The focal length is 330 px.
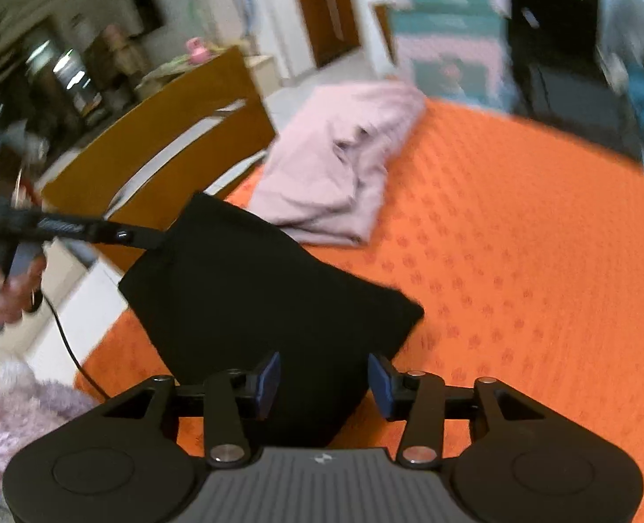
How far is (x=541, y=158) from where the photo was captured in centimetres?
30.5

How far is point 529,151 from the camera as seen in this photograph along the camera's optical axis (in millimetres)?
317

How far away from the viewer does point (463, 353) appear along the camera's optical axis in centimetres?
21.0

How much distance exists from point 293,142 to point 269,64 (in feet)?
8.32

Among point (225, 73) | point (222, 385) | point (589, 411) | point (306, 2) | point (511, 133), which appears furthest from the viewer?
point (306, 2)

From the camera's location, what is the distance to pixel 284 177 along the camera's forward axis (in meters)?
0.34

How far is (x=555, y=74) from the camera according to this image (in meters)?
0.33

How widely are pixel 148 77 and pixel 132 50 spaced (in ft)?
1.64

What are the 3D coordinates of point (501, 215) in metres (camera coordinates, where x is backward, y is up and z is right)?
(-0.272, 0.045, 0.168)

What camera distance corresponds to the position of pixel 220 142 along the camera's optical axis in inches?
21.57

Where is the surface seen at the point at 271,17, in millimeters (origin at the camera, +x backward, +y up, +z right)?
(-2081, 1986, -413)

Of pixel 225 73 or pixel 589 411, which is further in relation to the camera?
pixel 225 73

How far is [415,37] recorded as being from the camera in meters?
0.37

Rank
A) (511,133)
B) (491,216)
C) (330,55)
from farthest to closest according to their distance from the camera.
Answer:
(330,55) → (511,133) → (491,216)

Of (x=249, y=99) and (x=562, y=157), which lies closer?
(x=562, y=157)

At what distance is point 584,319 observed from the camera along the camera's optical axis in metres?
0.19

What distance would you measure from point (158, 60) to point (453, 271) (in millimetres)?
4283

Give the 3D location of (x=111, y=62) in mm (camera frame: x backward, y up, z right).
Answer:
(-2885, 2546, -2642)

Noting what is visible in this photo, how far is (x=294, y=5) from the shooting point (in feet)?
7.02

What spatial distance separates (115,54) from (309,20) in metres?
2.42

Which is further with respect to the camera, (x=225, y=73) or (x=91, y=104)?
(x=91, y=104)

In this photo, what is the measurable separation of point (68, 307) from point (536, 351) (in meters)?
2.14

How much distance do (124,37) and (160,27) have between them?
0.64 meters
